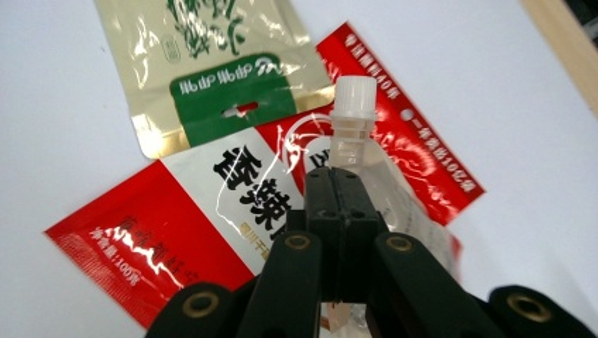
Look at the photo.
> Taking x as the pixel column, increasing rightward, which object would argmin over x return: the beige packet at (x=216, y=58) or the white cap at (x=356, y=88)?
the beige packet
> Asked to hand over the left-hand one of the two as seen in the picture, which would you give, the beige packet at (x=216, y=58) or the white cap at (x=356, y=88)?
the beige packet
